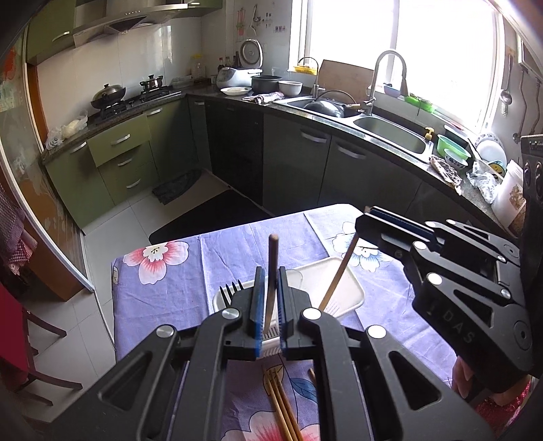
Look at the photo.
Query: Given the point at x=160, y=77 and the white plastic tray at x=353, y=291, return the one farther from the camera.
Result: The point at x=160, y=77
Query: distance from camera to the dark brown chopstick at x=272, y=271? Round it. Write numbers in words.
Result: Twelve centimetres
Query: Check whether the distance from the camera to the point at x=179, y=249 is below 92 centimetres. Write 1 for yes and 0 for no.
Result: 1
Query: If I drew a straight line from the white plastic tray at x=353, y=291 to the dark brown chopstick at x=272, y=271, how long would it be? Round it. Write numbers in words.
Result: Twelve centimetres
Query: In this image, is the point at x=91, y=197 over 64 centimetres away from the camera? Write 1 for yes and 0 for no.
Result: 1
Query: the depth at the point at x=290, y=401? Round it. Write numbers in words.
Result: Twenty-two centimetres
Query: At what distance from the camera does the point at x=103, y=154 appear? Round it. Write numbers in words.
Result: One hundred four centimetres
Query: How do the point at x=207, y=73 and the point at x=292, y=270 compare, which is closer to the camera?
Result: The point at x=292, y=270
